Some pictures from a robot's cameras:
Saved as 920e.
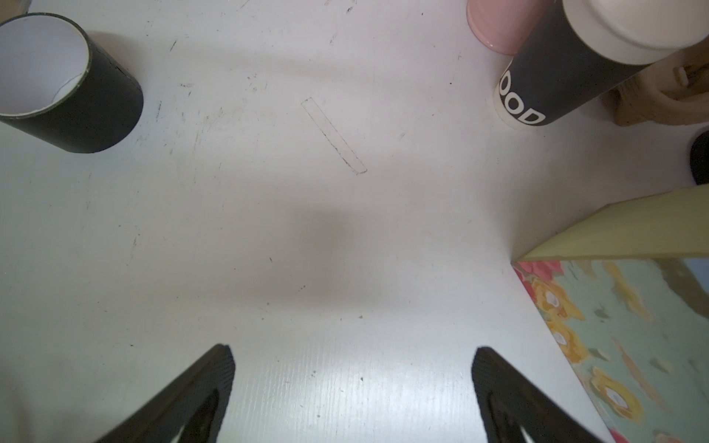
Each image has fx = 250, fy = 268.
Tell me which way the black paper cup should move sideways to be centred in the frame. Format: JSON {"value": "right"}
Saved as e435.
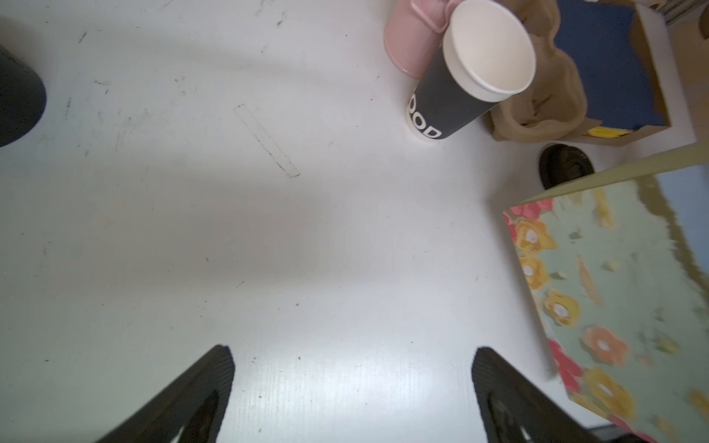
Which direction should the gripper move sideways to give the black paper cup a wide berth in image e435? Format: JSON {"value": "left"}
